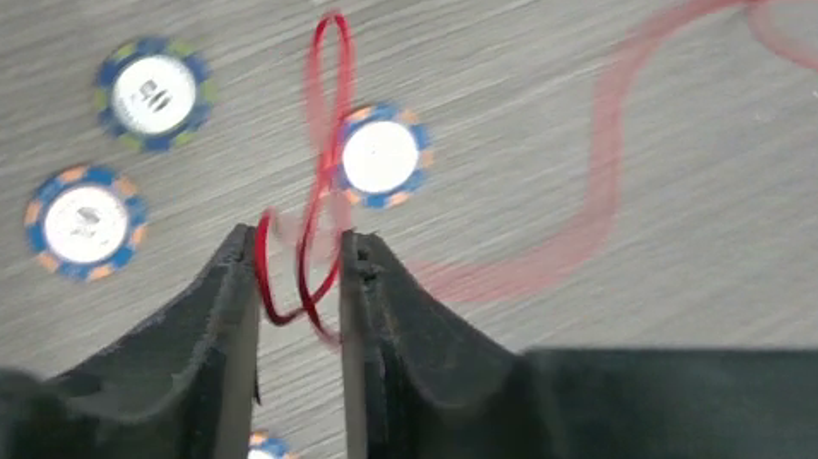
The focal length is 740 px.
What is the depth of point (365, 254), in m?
0.127
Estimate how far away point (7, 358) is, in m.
0.264
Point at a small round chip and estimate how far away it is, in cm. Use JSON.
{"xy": [89, 206], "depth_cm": 26.2}
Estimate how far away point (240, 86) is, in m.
0.271
